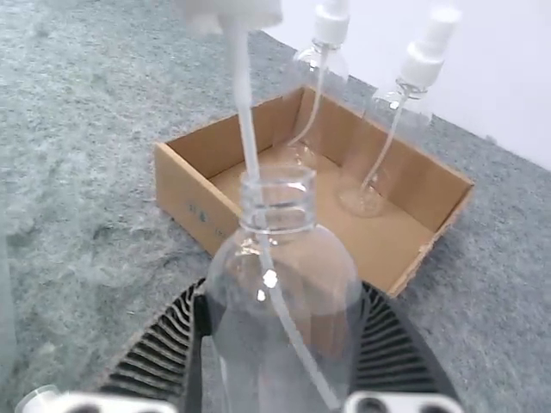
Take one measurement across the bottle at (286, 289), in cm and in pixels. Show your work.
Real size ≈ 4.4 cm
Edge pixels: (206, 289), (361, 289)
Size in the image = 361 - 206 = 155 px
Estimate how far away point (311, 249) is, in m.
0.102
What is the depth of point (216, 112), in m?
0.364
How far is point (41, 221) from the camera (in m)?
0.242
